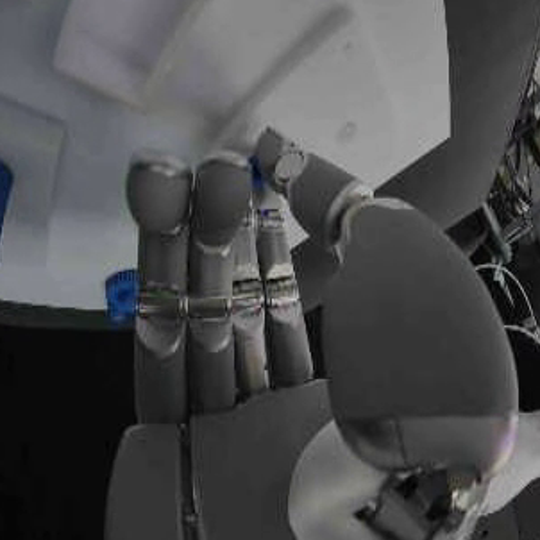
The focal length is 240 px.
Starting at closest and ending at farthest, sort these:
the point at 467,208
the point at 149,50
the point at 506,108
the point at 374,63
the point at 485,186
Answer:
the point at 149,50
the point at 374,63
the point at 506,108
the point at 485,186
the point at 467,208

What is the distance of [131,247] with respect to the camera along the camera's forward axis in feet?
0.614

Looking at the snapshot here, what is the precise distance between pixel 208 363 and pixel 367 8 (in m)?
0.140

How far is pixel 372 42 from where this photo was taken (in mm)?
92

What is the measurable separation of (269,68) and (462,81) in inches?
5.97

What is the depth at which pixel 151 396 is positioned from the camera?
7.9cm

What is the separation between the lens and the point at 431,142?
0.176 metres

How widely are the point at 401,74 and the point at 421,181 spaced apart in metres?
0.163

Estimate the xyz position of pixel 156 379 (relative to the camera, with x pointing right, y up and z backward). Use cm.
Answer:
(-4.1, -3.1, -7.9)

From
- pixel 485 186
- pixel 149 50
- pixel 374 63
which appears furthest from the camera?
pixel 485 186

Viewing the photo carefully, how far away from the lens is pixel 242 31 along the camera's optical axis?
81 mm

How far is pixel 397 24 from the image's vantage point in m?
0.084

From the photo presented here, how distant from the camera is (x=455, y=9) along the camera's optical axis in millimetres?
74

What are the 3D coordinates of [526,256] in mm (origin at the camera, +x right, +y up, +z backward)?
(1098, 18, -647)

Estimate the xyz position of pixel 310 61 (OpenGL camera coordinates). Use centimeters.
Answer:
(1.7, 8.0, -9.6)

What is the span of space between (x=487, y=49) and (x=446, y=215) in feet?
1.112

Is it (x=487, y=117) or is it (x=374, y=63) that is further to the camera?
(x=487, y=117)

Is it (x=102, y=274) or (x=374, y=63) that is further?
(x=102, y=274)

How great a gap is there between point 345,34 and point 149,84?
0.093 metres

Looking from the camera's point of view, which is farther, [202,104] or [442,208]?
[442,208]

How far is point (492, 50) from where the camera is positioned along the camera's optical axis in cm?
9.4

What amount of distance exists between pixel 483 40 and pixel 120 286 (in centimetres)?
34.1

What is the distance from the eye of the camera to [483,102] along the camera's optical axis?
0.139 meters
